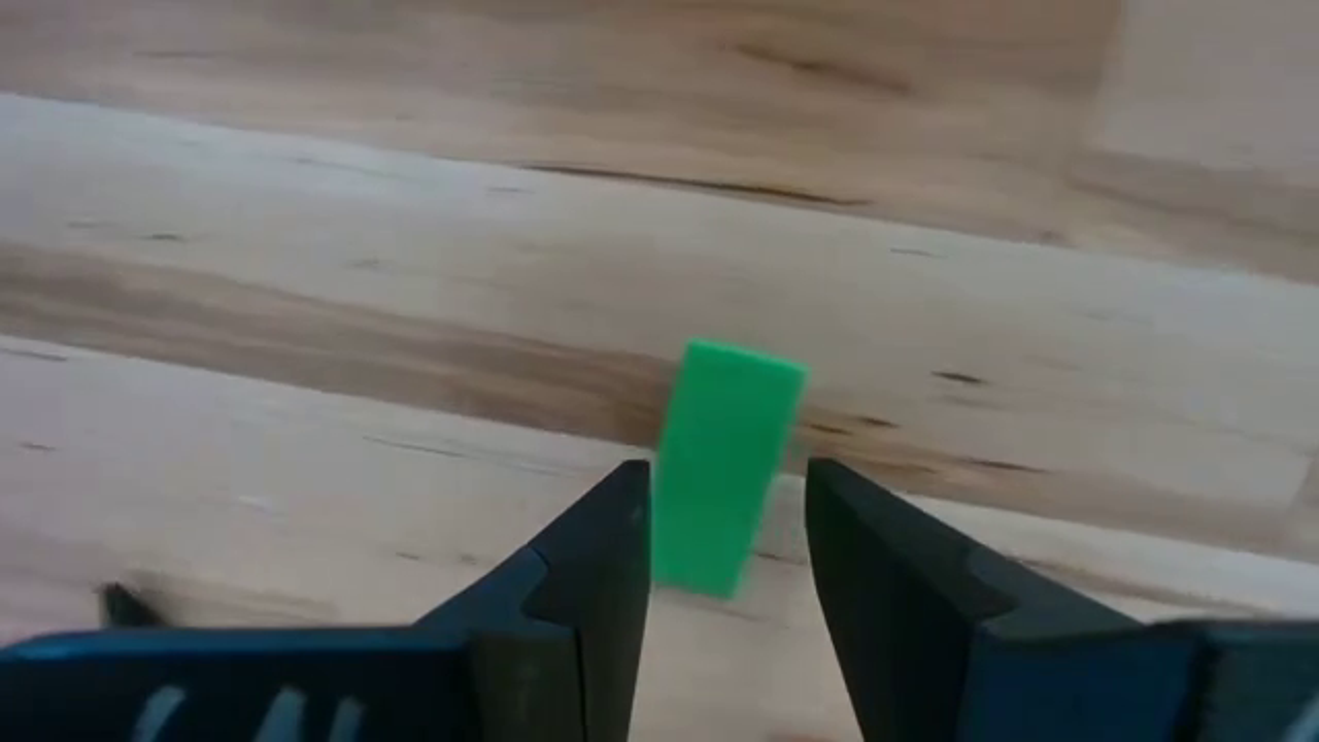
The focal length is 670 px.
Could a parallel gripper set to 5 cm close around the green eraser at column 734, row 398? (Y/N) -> Y
